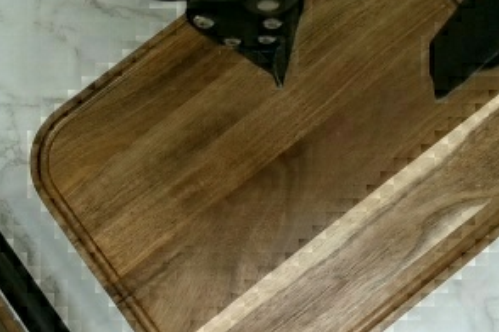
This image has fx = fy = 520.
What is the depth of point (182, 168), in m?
0.443
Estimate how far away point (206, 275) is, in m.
0.427
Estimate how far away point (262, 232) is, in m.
0.432
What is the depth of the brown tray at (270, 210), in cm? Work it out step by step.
Actual size ≈ 27.8 cm
Edges: (211, 44), (413, 302)
Size in the image = √((413 - 211)² + (302 - 44)²) = 328 px
Distance from the camera = focal length × actual size / size in the image = 520 × 27.8 / 328 = 44.1 cm
